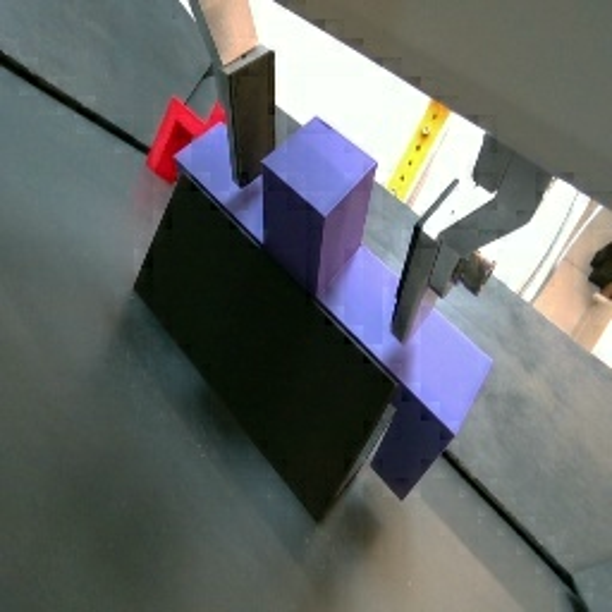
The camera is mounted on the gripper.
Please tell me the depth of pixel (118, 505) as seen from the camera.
9.0 cm
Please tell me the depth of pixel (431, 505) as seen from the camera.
22.7 cm
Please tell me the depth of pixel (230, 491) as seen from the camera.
12.1 cm
